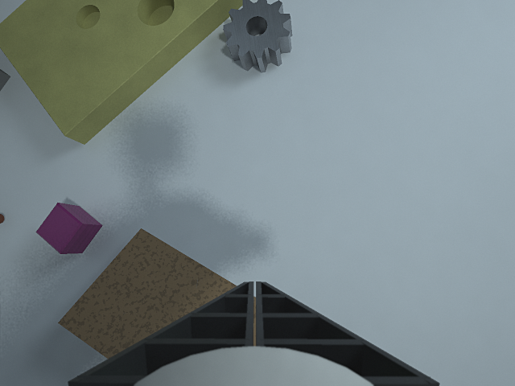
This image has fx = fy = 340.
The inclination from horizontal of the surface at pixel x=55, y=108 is 0 degrees.
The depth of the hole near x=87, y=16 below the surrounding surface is 0.8 centimetres.
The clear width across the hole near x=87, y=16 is 1.9 centimetres.
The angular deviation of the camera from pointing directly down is 12 degrees.
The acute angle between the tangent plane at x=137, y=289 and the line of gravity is 62 degrees.
